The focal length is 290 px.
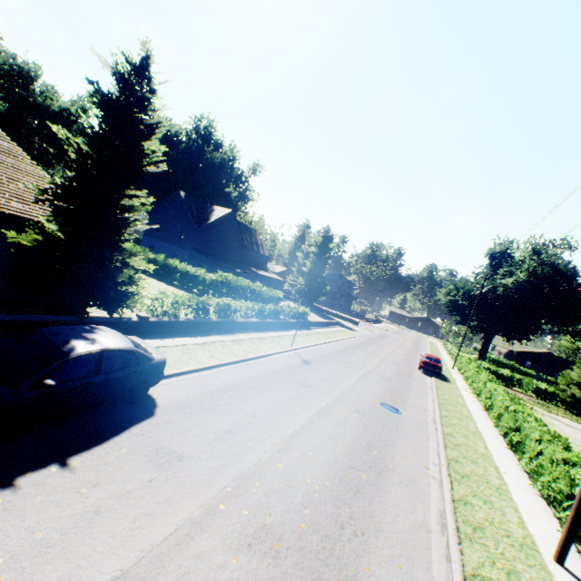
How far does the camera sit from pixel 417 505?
24.4 ft

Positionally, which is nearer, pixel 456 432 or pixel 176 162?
pixel 456 432

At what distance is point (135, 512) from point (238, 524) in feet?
5.75

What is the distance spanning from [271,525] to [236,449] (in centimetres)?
210

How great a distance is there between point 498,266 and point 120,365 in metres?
59.0

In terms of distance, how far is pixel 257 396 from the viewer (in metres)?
10.6

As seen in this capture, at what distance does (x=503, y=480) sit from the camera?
10125 millimetres

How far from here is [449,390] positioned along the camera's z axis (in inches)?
871

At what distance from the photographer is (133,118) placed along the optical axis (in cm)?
1045

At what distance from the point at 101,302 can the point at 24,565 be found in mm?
9075

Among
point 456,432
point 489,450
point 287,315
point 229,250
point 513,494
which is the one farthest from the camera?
point 229,250

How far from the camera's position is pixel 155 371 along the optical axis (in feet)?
26.4

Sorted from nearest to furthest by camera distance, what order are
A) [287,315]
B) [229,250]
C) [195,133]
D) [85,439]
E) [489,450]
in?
[85,439]
[489,450]
[287,315]
[229,250]
[195,133]

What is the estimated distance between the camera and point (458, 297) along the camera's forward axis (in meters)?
50.4

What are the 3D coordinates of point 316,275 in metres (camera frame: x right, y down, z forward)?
(4.85, -2.81, 54.47)

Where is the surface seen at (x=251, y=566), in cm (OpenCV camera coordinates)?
(-62, 432, 456)

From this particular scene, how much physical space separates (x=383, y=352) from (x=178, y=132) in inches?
2122

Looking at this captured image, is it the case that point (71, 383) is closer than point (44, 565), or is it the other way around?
point (44, 565)

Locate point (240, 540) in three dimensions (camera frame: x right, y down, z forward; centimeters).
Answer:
(-85, 423, 491)

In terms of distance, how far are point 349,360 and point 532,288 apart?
4095 centimetres

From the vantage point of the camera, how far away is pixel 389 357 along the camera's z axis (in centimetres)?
2922

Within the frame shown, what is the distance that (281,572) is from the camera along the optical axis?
462 cm

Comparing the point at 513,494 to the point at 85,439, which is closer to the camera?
the point at 85,439
